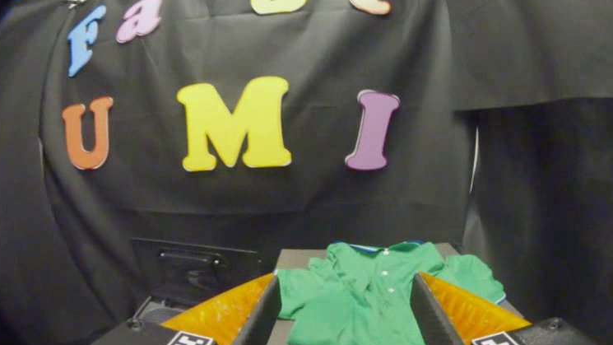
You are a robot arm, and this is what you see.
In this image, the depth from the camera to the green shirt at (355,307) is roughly 325 mm.
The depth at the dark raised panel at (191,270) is 586 mm.
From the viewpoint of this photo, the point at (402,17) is 803 mm away.
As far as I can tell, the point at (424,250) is 427 mm from the camera.
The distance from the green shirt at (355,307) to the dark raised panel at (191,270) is 452 mm.
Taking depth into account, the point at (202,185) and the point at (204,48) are 546 mm apart.
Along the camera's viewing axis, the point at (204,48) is 784 mm out.
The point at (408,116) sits 874 mm from the camera.
